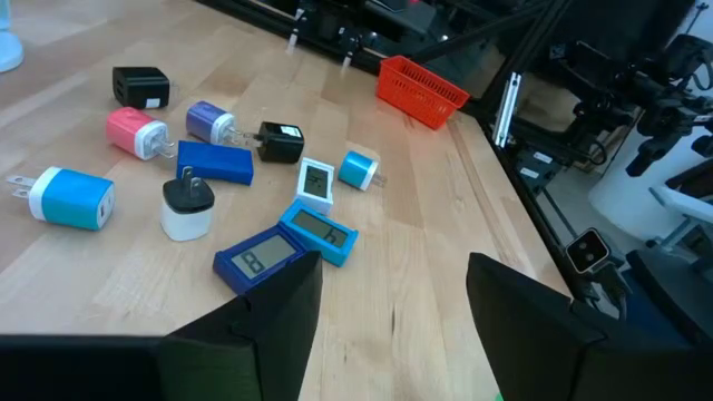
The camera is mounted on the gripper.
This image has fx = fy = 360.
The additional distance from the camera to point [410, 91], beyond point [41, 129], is 33.5 cm.
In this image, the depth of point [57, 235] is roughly 22.5 cm.
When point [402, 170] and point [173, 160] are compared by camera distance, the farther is point [402, 170].
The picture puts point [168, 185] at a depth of 24.4 cm.
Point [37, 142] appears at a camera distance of 27.2 cm.
